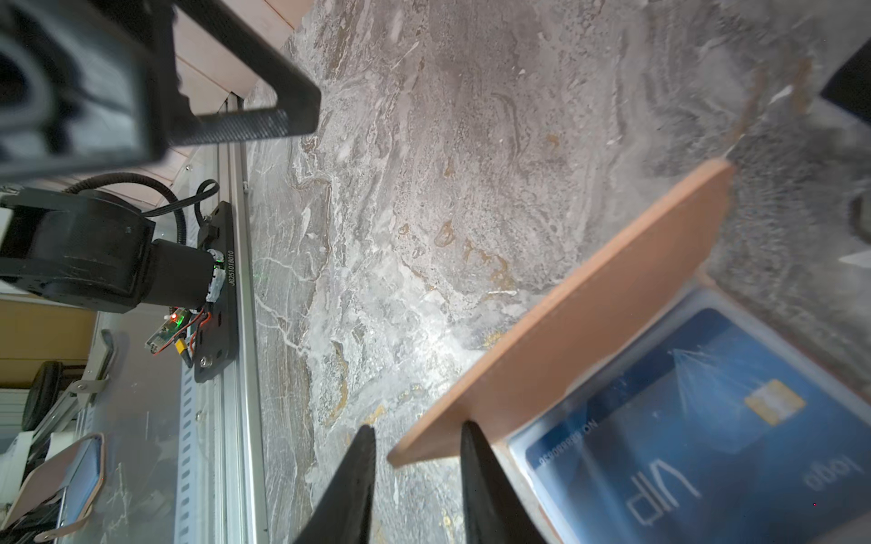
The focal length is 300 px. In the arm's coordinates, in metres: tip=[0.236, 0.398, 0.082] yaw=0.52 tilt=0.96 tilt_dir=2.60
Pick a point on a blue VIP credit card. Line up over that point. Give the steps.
Blue VIP credit card: pixel (712, 440)
Going straight down, the gripper lands at: (411, 440)
Offset right in the picture ≈ 0.077 m
Offset up in the picture ≈ -0.001 m
Picture right, in the arm's axes = (cos(yaw), sin(yaw)) = (cos(0.52), sin(0.52)) = (0.868, 0.497)
Picture up, in the arm's axes = (-sin(yaw), cos(yaw)) = (-0.497, 0.868)
Move = offset right * picture right + offset up * picture up = 0.077 * (0.868, 0.497) + (-0.001) * (-0.497, 0.868) = (0.067, 0.037) m
Target = tip + move = (0.236, 0.398) + (0.067, 0.037) = (0.303, 0.435) m
Distance to move = sqrt(0.067^2 + 0.037^2) = 0.077 m
Lined up before the move (within 0.02 m)? 0.077 >= 0.02, so no
